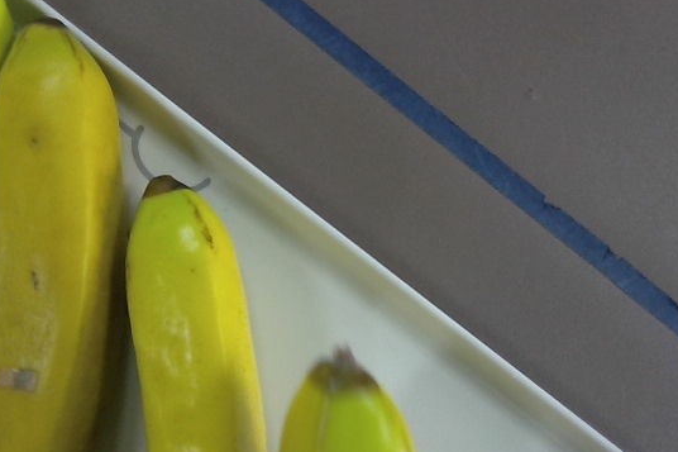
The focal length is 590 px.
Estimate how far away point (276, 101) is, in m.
0.211
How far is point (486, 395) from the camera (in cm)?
20.7
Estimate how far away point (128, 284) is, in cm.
17.5
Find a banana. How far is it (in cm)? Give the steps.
Position in the image: (206, 442)
Opposite edges: (137, 357), (252, 348)
Size in the image = sqrt((252 - 137)**2 + (357 - 348)**2) = 115 px
True size ~ 3.5 cm
Depth = focal length * true size / size in the image = 590 * 3.5 / 115 = 18.0 cm
